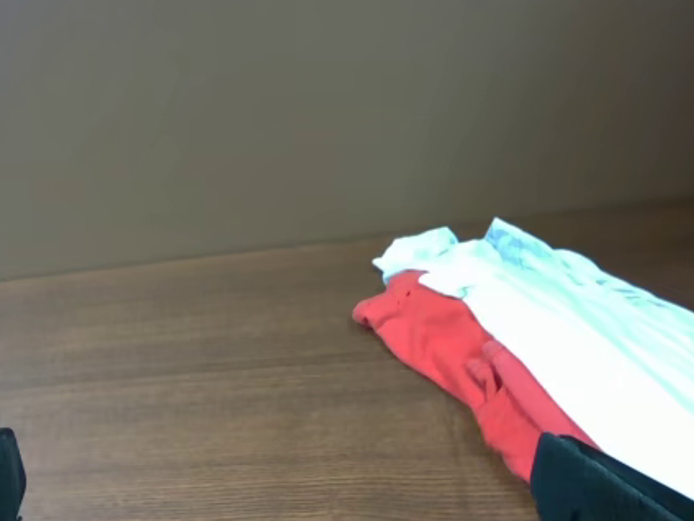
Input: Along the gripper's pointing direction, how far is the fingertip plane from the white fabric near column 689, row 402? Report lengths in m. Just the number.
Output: 0.159
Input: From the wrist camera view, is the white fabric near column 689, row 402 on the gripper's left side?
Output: No.
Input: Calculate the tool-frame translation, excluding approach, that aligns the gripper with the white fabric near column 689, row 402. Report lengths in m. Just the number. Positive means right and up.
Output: [0.218, -0.117]
